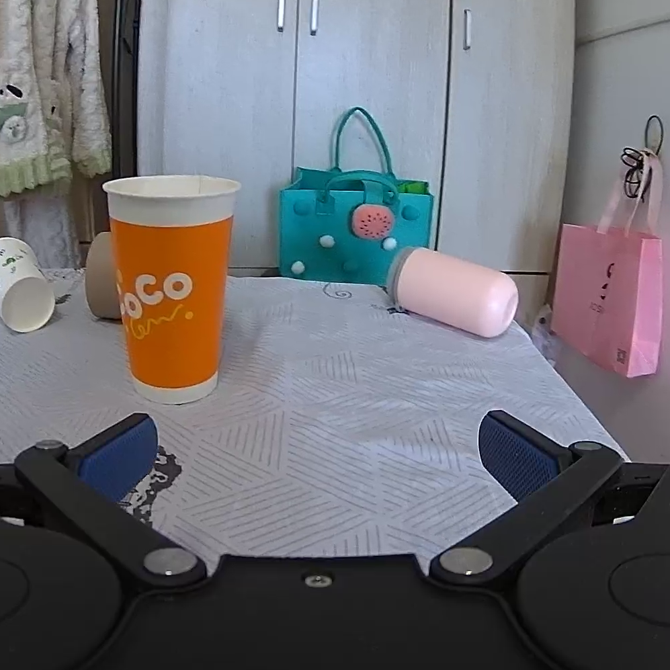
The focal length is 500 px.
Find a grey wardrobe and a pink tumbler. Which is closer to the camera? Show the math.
Grey wardrobe: pixel (365, 37), depth ~ 100.2 cm
Pink tumbler: pixel (455, 291), depth ~ 43.3 cm
Comparison: 43.3 < 100.2
Answer: pink tumbler
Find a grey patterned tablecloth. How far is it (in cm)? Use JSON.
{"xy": [345, 394], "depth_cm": 33.5}
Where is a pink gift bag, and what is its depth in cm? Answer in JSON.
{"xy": [610, 300], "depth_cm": 86.0}
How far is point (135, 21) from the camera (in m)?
1.148
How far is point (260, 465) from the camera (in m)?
0.262
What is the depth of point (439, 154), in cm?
111.1
